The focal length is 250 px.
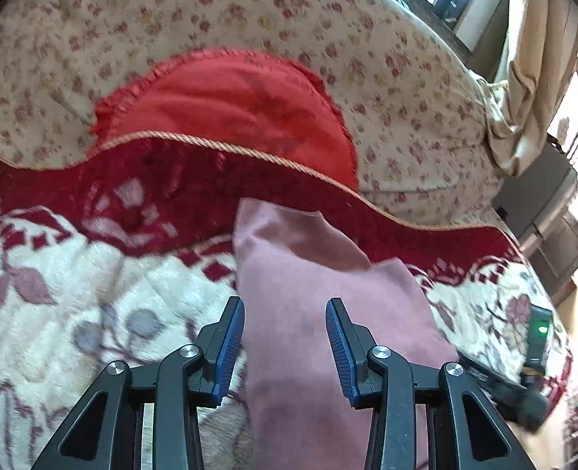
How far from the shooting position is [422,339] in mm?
187

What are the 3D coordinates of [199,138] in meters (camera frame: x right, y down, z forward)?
(-0.097, -0.106, 0.248)

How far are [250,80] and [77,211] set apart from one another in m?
0.252

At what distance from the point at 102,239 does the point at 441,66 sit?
732 millimetres

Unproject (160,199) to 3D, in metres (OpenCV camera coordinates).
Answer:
(-0.122, -0.034, 0.215)

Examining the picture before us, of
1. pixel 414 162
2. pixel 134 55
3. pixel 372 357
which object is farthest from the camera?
pixel 414 162

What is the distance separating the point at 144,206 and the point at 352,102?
0.437 m

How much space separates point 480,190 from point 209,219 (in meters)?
0.813

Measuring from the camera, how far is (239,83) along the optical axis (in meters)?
0.268

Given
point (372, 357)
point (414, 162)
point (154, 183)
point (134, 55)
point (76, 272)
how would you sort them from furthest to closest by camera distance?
1. point (414, 162)
2. point (134, 55)
3. point (154, 183)
4. point (76, 272)
5. point (372, 357)

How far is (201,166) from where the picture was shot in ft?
0.769

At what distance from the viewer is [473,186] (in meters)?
0.606

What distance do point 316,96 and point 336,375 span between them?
34.3 cm

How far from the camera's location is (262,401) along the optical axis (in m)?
0.124

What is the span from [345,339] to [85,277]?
18.1cm

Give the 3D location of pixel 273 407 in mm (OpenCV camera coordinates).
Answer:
(-9, 98, 120)

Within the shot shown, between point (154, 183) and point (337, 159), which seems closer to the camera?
point (154, 183)

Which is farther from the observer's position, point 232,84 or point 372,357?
point 232,84

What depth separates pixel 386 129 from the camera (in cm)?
49.0

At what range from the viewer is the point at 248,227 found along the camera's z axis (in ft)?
0.758

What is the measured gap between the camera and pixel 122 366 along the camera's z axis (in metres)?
0.063

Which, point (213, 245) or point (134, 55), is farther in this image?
point (134, 55)

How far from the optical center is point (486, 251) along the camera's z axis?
46.1cm
